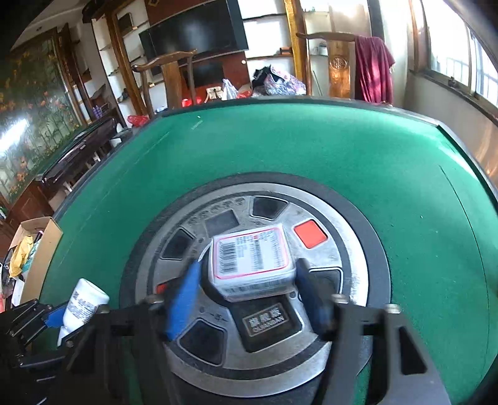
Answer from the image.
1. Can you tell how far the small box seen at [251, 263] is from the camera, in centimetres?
10.9 centimetres
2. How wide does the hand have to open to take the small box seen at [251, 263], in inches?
1.9 inches
